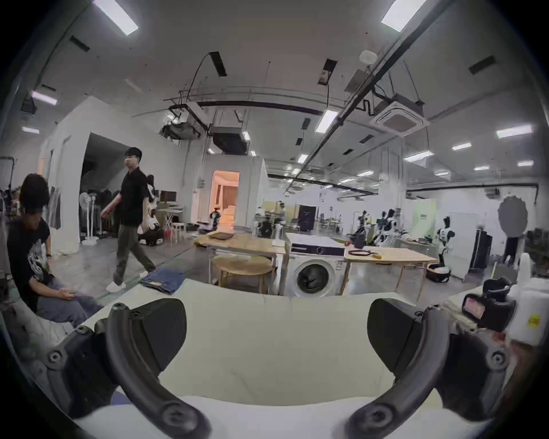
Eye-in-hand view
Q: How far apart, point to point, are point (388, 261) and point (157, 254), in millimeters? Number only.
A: 3819
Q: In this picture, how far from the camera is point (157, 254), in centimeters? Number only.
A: 265.7
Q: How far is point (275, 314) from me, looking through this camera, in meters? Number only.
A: 0.839
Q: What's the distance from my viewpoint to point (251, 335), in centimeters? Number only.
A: 63.8
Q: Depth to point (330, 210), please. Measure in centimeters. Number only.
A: 811.5
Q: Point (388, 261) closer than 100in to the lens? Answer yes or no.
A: Yes.
